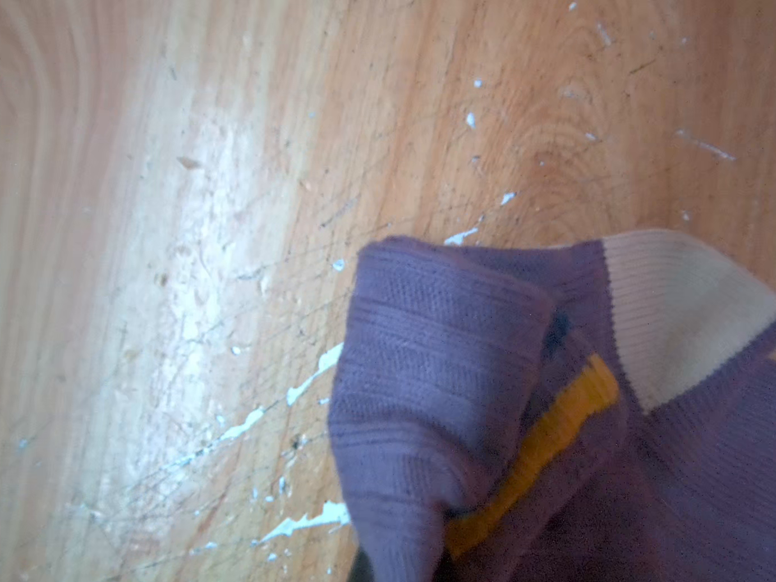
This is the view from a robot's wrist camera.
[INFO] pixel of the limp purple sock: (749, 495)
